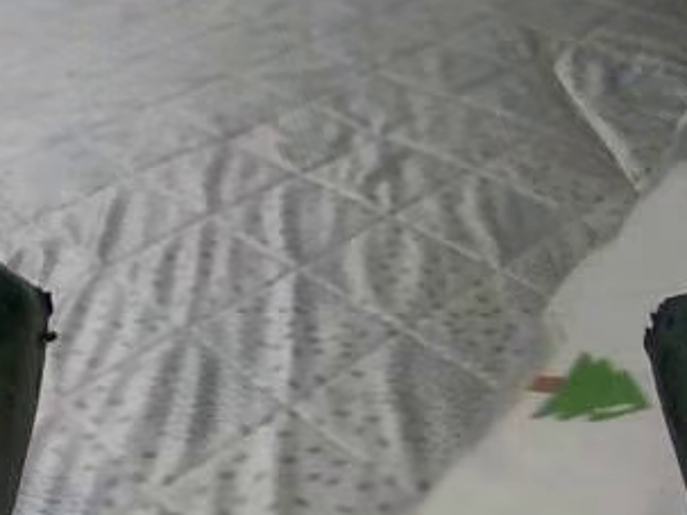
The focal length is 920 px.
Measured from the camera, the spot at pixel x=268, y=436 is 50.3 centimetres away.
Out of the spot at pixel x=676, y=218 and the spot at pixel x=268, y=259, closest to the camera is the spot at pixel x=676, y=218.
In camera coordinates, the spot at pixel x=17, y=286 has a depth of 8.7 centimetres.
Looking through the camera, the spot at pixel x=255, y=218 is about 67.5 centimetres away.
